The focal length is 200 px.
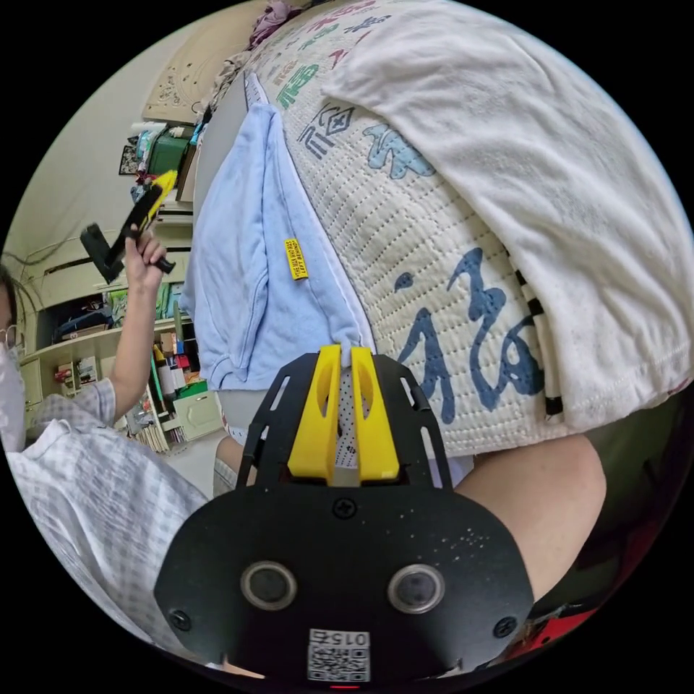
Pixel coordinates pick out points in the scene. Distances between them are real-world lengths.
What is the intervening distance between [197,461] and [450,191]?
10.528 feet

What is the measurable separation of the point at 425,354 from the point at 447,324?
28mm

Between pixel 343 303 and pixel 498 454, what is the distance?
191 mm

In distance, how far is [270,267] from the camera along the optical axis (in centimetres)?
21.9

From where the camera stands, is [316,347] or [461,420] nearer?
[461,420]

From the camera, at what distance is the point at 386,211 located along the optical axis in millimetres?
136

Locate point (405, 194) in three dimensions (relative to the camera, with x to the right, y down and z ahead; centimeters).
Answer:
(4.5, -12.1, 12.3)

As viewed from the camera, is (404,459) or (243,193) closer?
(404,459)

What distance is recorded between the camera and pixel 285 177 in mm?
182

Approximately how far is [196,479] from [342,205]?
3231 mm

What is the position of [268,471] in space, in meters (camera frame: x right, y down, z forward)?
(-0.026, 0.039, 0.058)

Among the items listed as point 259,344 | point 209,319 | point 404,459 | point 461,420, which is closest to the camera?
point 404,459

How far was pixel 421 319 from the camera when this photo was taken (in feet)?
0.466

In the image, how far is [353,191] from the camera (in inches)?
5.86

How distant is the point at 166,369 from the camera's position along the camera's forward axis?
1.990 metres

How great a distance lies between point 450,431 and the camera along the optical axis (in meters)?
0.144

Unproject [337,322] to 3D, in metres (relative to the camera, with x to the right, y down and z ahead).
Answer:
(-0.008, -0.027, 0.176)

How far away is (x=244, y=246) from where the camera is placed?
0.214 m

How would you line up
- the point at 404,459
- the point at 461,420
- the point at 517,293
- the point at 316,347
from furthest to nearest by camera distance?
the point at 316,347
the point at 461,420
the point at 517,293
the point at 404,459

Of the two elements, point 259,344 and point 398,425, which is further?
point 259,344

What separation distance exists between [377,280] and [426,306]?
49mm

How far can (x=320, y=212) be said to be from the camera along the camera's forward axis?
182 millimetres

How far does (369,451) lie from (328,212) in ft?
0.684
